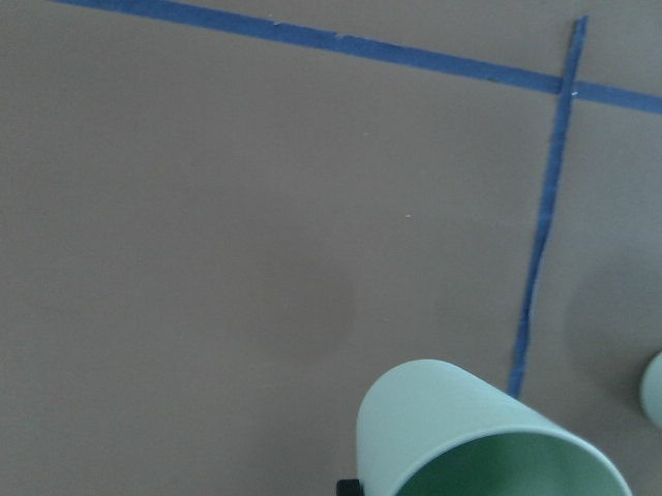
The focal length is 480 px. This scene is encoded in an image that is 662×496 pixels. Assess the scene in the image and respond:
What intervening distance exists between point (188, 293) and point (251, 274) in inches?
1.34

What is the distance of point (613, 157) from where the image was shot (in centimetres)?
28.3

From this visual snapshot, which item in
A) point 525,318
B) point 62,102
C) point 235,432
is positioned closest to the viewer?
point 62,102

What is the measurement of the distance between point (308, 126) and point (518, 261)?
143 mm

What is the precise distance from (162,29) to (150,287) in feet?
0.423

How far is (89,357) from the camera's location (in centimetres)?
24.6

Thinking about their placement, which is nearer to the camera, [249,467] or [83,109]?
[83,109]

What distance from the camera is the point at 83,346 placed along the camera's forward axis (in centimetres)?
24.5

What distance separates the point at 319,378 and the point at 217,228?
10.0 cm

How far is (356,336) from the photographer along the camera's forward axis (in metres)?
0.269

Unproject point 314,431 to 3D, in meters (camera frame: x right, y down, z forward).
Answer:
(-0.009, 0.102, 0.270)

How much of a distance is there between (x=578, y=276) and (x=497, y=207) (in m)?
0.068

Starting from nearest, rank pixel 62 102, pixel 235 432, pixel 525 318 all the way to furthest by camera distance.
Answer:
pixel 62 102, pixel 235 432, pixel 525 318

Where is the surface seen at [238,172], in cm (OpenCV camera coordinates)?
(-4.8, -4.1, 24.9)

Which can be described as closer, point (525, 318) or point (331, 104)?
point (331, 104)

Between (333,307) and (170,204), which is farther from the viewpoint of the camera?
(333,307)

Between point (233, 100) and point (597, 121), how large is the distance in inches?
8.17

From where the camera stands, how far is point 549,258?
28.3 cm

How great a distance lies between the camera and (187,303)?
25.2cm

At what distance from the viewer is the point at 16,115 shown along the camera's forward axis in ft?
0.753

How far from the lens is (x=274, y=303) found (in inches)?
10.22

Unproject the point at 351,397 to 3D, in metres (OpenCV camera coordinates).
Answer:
(0.011, 0.084, 0.272)

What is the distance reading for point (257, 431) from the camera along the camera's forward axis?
265mm
